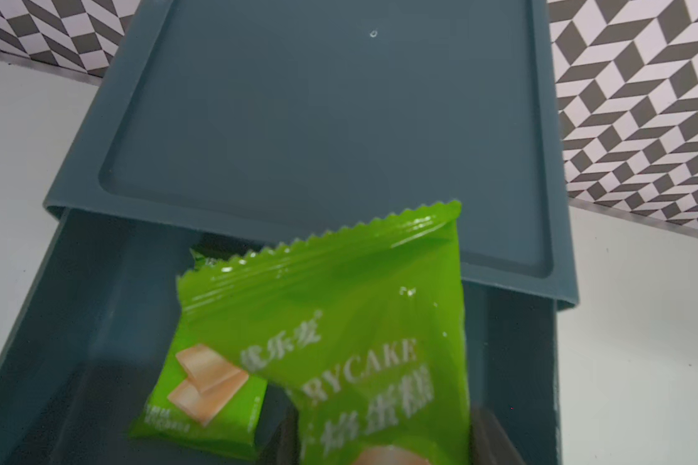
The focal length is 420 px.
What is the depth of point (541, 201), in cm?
17.3
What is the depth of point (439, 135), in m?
0.176
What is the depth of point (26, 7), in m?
0.357
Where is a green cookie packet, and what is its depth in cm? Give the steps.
Position in the image: (204, 401)
Opposite edges: (159, 377), (257, 421)
Size in pixels = √((257 − 159)² + (421 − 377)²) = 107 px
Actual size ≈ 4.1 cm
Depth = focal length × actual size / size in pixels = 420 × 4.1 / 107 = 16.1 cm
